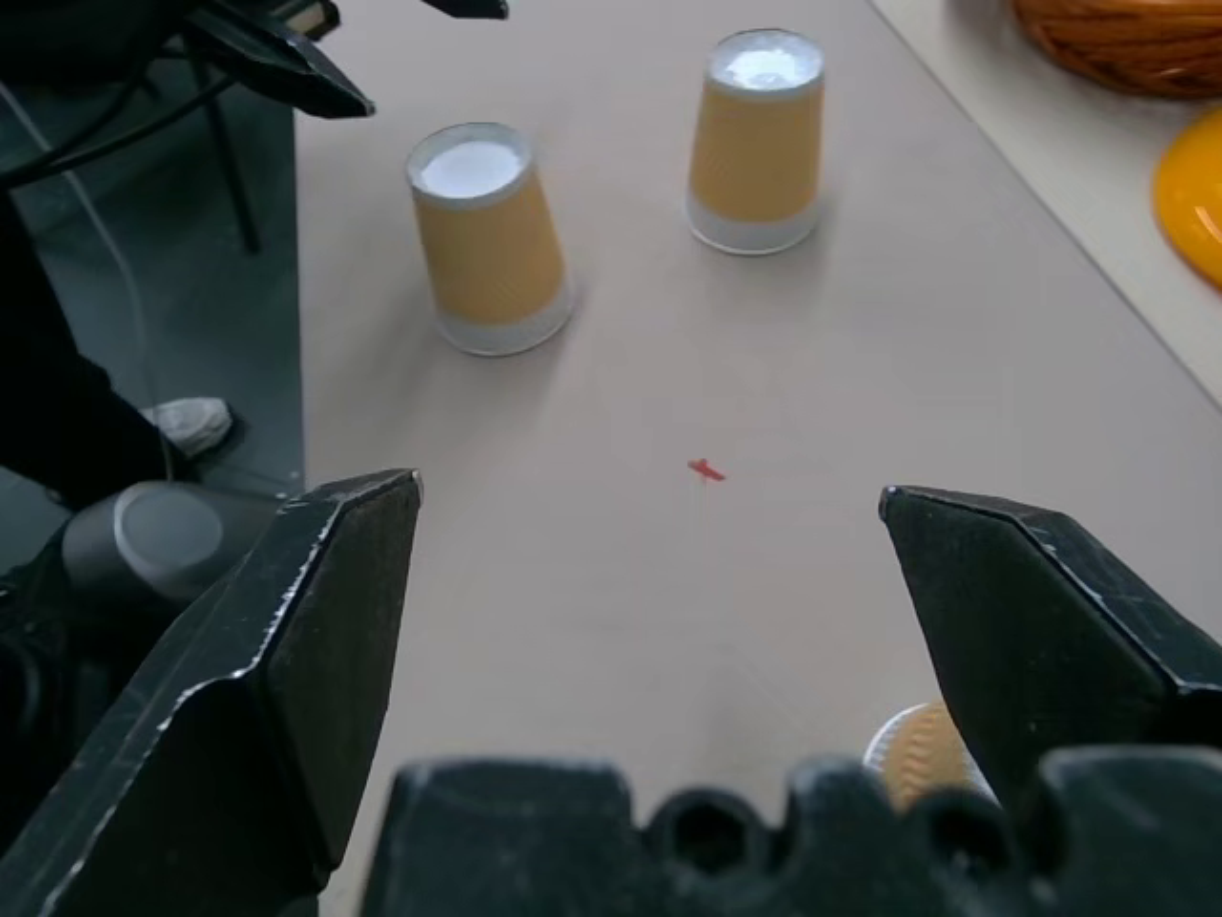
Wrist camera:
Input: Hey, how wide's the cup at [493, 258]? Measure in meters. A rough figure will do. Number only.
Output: 0.06
